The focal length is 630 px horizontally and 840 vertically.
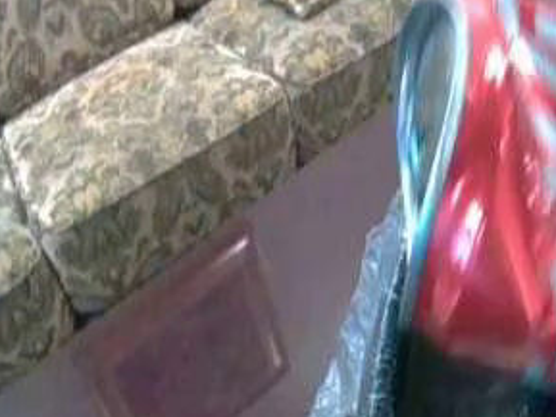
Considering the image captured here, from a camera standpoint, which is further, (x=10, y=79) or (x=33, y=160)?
(x=10, y=79)

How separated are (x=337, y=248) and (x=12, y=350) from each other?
73.0 centimetres

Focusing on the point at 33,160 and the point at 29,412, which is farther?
the point at 33,160

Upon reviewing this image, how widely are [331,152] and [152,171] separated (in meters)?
0.441

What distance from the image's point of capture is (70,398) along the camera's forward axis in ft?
2.829

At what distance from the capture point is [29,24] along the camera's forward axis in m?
1.710

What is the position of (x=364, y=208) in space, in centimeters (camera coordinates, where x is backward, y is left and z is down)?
(-92.4, -12.9, 0.0)

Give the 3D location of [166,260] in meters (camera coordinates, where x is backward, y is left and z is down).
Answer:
(-1.368, 0.237, 0.084)

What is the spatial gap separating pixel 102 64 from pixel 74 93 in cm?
14.3

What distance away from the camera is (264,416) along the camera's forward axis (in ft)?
2.396

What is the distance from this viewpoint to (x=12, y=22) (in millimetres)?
1696

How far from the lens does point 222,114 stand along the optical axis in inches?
54.80

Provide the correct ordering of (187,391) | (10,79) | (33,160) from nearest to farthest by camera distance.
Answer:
(187,391)
(33,160)
(10,79)

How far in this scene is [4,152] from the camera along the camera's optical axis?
1.580 m

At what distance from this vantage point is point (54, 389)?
0.889 metres

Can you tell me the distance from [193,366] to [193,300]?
0.355 feet

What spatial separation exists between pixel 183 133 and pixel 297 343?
66.7cm

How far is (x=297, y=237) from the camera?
947 mm

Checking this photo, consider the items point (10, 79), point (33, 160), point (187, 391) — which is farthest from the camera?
point (10, 79)

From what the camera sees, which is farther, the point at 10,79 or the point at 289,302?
the point at 10,79

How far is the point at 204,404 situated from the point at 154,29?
123.3 centimetres

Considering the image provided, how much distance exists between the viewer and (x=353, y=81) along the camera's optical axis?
148.0 centimetres

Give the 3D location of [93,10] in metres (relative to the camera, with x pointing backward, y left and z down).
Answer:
(-1.766, 0.500, -0.404)
